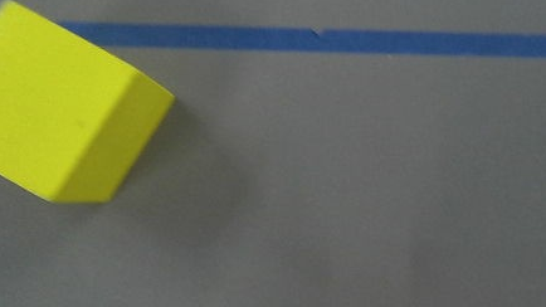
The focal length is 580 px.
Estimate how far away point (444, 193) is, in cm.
23.2
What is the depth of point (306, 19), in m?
0.236
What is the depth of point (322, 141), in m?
0.232
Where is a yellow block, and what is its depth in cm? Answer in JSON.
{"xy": [39, 105], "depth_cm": 18.1}
